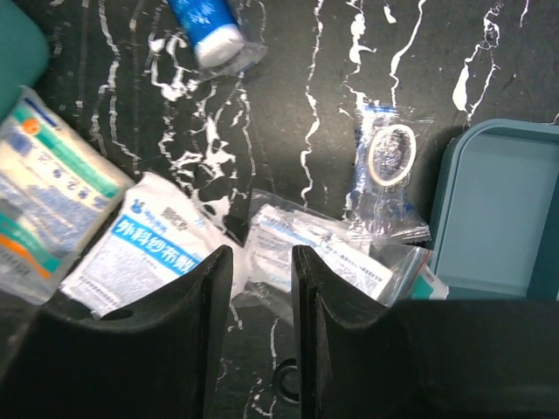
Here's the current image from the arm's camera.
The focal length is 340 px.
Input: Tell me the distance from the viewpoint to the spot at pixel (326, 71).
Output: 8.4 inches
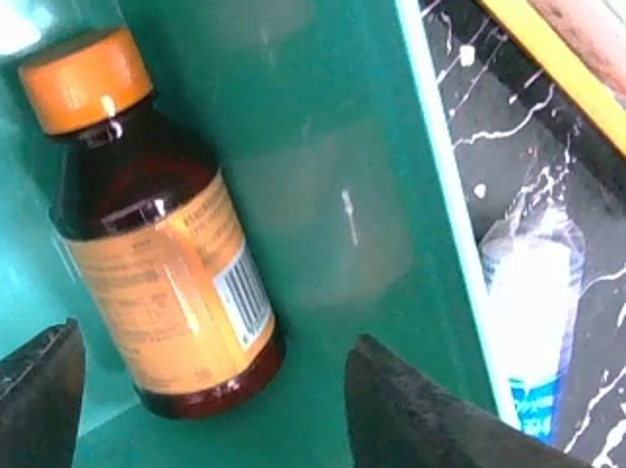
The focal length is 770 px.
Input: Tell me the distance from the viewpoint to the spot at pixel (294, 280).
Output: 7.2 inches
